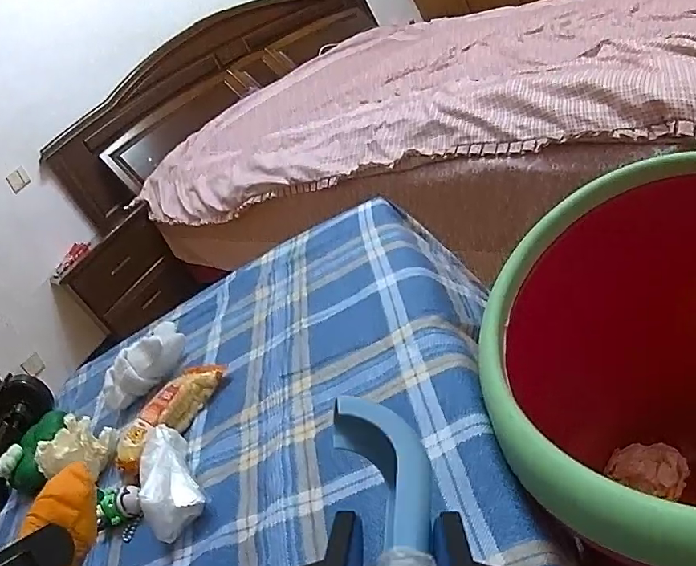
Q: how far the point at (266, 535) from the point at (273, 388)
Measure in millimetres.
A: My estimate is 105 mm.
Q: how far the point at (325, 258) from the point at (138, 50)
Measure in millimetres.
A: My estimate is 2234 mm.
Q: how far the point at (506, 164) from the point at (215, 276)
Measure in millimetres.
A: My estimate is 1329 mm.
